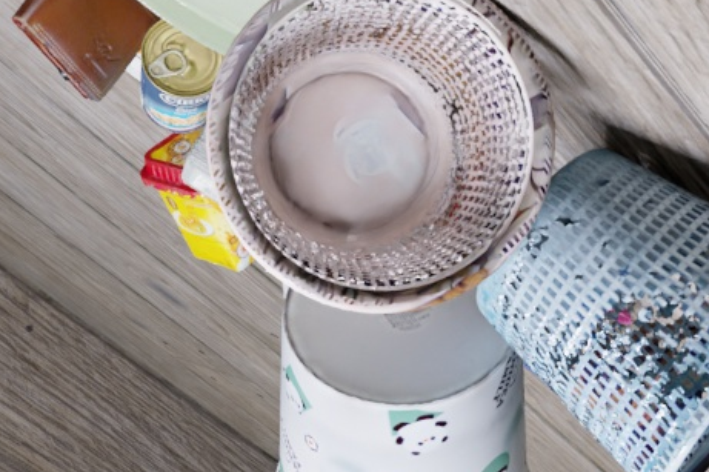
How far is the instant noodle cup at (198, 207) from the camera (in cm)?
138.3
